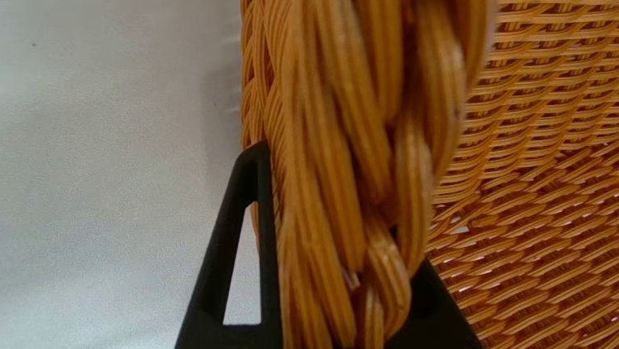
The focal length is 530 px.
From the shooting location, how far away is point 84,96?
5.59 inches

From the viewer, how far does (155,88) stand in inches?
5.97

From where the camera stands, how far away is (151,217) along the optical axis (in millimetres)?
176

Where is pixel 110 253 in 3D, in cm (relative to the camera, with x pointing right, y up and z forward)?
(-6.9, -2.7, 17.6)

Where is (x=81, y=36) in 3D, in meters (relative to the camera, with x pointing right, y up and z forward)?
(-0.060, 0.036, 0.133)

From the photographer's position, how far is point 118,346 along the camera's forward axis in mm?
202

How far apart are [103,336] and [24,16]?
124mm

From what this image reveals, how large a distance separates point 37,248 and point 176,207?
0.046m

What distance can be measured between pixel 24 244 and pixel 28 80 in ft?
0.182

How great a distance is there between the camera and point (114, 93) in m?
0.146

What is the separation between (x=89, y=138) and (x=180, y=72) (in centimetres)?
3.3

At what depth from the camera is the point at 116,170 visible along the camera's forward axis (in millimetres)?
160

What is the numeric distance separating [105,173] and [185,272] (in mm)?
57

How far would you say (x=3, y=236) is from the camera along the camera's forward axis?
0.152m

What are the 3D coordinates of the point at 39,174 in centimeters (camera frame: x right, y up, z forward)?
(-7.9, 0.0, 14.8)

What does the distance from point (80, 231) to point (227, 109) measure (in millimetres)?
62

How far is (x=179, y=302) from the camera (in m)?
0.206

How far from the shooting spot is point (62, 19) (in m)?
0.129
